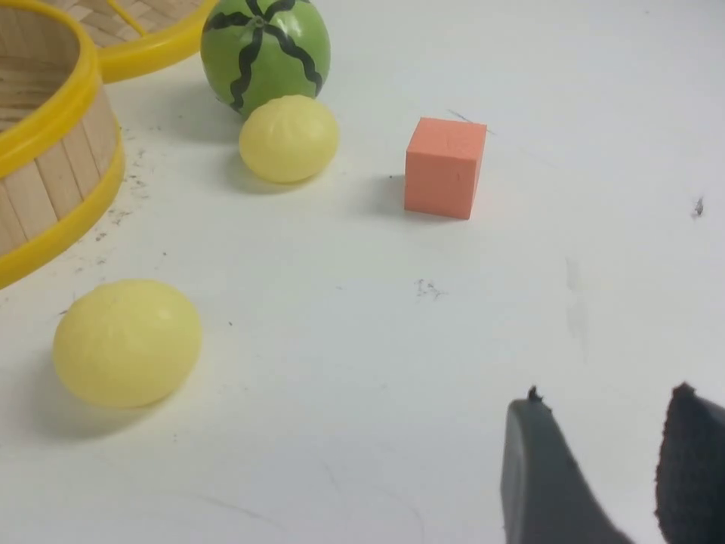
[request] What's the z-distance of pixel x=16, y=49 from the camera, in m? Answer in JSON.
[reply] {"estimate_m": 0.412}
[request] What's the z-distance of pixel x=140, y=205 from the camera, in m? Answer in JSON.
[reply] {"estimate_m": 0.359}
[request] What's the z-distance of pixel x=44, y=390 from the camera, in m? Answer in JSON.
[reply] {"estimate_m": 0.272}
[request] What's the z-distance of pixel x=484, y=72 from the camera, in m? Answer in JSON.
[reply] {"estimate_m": 0.456}
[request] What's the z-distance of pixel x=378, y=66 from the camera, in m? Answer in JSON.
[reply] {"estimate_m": 0.467}
